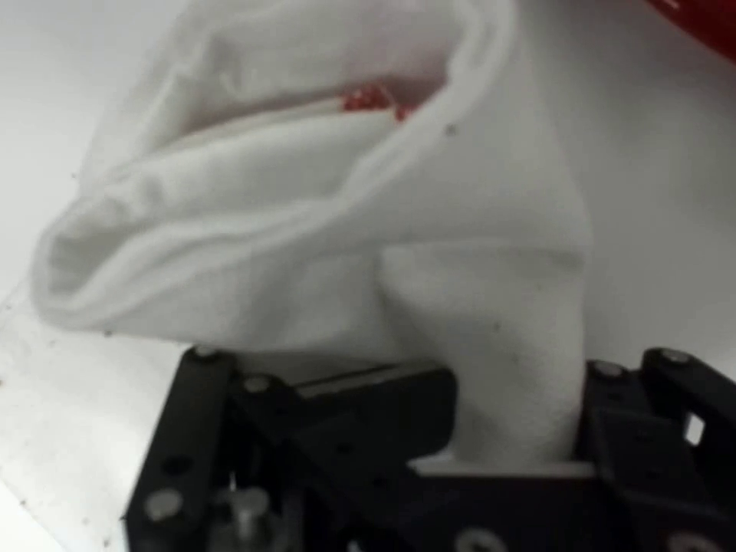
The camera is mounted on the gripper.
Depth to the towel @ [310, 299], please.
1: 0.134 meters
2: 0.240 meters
1
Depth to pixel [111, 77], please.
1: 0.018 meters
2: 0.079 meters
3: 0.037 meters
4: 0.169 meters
4
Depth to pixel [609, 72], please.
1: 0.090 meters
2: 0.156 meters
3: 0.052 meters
2
